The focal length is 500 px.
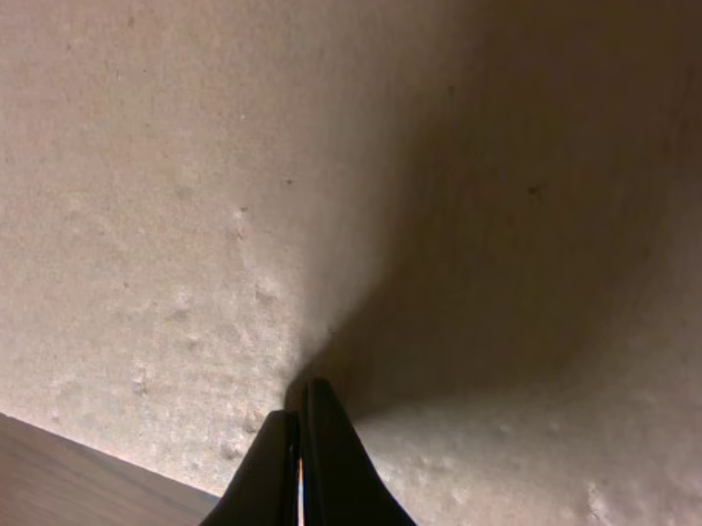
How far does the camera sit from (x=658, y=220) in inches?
3.04

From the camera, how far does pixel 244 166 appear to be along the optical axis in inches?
3.42

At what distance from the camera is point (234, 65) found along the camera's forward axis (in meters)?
0.082

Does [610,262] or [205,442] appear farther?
[205,442]

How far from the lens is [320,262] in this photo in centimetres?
8.9

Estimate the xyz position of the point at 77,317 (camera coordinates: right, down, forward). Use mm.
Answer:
(-59, 12, 102)

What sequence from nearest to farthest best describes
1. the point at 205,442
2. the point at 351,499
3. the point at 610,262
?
the point at 351,499 → the point at 610,262 → the point at 205,442

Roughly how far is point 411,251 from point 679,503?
0.199 ft

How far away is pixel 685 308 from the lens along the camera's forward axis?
3.17 inches

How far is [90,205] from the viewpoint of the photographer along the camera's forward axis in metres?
0.094

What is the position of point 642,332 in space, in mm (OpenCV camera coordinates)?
(45, 11, 82)

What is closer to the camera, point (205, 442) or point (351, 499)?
point (351, 499)

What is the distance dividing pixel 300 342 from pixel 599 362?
0.050 metres

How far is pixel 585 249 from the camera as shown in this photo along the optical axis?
80 millimetres

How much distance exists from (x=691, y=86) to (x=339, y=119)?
0.158 ft

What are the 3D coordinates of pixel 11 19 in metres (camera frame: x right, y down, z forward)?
(-0.064, -0.046, 0.087)

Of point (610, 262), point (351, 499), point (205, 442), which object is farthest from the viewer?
point (205, 442)

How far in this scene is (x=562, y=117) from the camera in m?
0.075

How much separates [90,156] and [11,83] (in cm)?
2.1

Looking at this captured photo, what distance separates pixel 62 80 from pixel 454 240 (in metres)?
0.077

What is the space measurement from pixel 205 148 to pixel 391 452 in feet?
0.216

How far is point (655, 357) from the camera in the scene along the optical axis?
3.27 inches

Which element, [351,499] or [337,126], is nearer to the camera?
[351,499]
